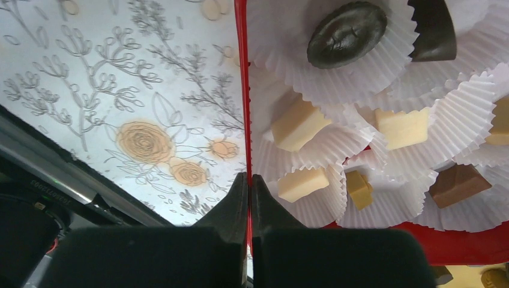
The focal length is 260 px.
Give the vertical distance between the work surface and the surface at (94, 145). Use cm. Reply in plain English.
It's 0.0 cm up.
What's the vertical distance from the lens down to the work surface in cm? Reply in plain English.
It's 14.1 cm up.
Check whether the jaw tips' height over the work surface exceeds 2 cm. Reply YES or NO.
YES.
